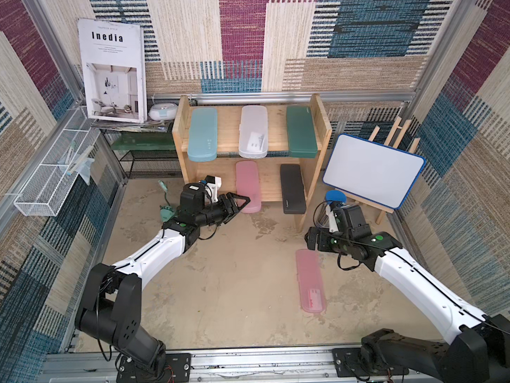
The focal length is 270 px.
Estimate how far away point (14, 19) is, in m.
0.685
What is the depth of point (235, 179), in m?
0.903
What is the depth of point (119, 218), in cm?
108.9
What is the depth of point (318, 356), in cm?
77.3
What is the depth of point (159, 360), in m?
0.657
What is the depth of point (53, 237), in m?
0.814
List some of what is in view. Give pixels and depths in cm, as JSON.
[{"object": "dark green pencil case", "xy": [302, 143], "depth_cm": 69.4}, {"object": "translucent white pencil case", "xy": [253, 134], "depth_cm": 70.4}, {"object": "small whiteboard on easel", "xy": [370, 174], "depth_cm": 108.0}, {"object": "Inedia magazine", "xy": [114, 62], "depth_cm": 78.1}, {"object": "white wire basket", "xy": [45, 191], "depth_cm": 72.0}, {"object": "black wire mesh rack", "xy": [136, 163], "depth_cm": 121.3}]
